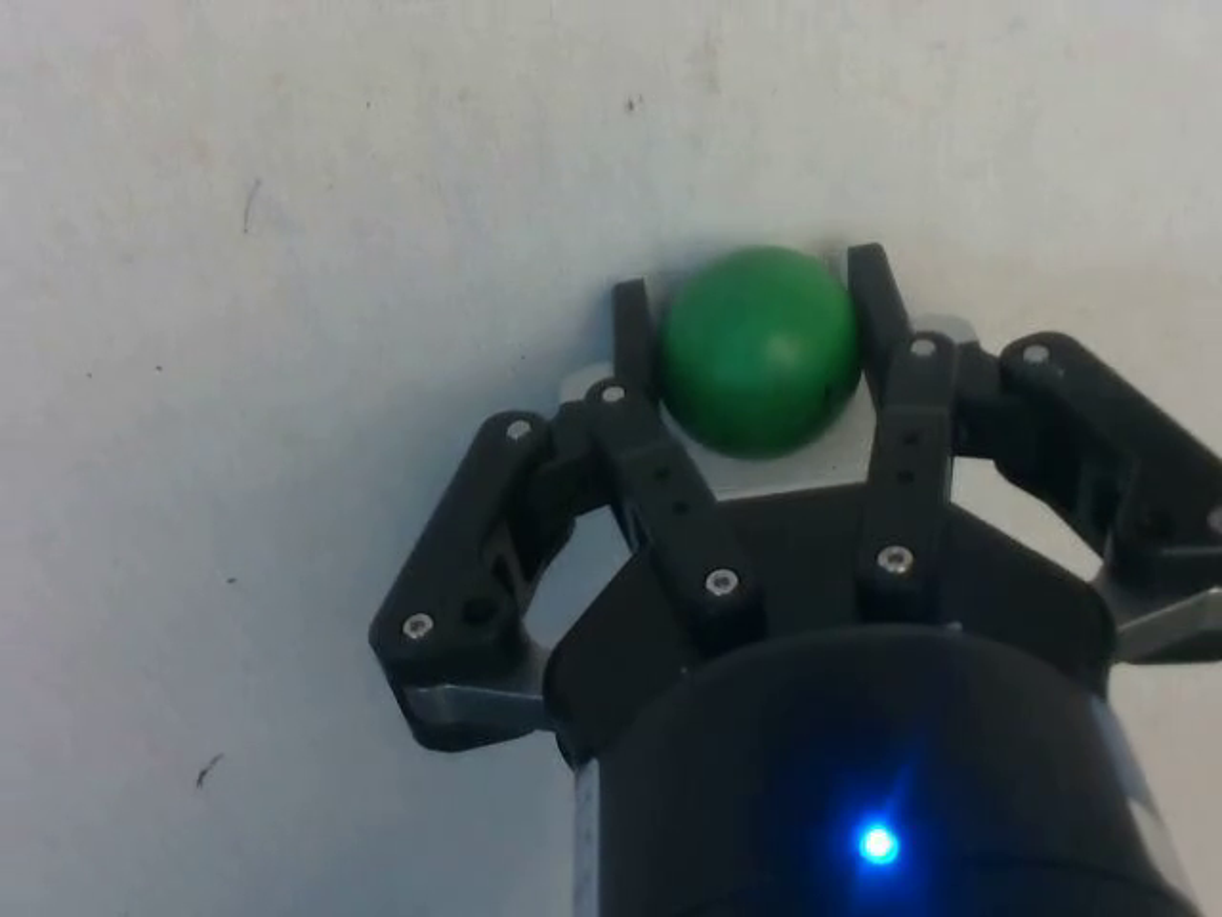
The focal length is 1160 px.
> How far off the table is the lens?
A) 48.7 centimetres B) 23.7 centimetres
B) 23.7 centimetres
